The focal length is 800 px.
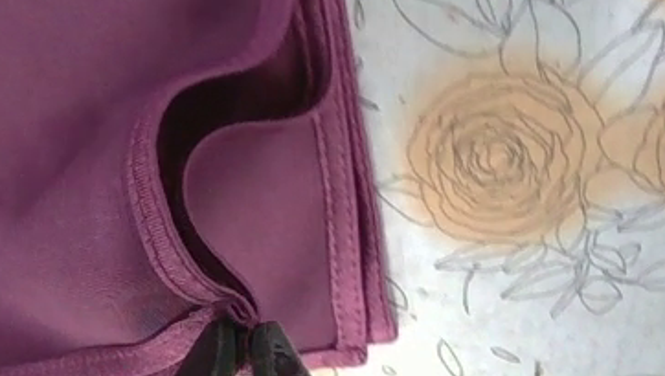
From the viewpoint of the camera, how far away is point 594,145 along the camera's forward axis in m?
0.174

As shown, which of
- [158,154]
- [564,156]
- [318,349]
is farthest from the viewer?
[318,349]

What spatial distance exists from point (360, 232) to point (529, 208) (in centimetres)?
3.8

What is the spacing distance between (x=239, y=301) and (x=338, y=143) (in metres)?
0.046

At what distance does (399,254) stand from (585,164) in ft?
0.152

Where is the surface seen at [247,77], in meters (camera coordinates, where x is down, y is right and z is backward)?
(-0.023, -0.018, -0.168)

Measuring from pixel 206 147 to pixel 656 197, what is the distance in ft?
0.317

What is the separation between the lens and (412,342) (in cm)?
20.5

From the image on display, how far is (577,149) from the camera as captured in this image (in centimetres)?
17.5

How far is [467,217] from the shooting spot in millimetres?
186

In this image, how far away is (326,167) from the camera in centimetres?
18.1

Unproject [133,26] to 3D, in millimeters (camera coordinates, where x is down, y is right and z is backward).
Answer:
(-36, -44, -175)

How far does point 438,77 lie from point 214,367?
8.6 cm

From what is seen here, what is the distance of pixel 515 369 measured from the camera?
20.4 centimetres

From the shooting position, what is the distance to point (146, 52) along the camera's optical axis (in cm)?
17.6

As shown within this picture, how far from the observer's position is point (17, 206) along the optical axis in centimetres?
19.1

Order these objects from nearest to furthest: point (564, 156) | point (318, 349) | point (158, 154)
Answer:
point (158, 154)
point (564, 156)
point (318, 349)

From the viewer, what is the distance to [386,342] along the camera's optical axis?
20.5 centimetres

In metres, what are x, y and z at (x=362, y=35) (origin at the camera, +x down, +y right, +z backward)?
(-0.032, 0.006, -0.171)

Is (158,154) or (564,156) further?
(564,156)

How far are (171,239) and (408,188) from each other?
5.9cm

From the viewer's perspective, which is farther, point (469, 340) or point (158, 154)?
point (469, 340)
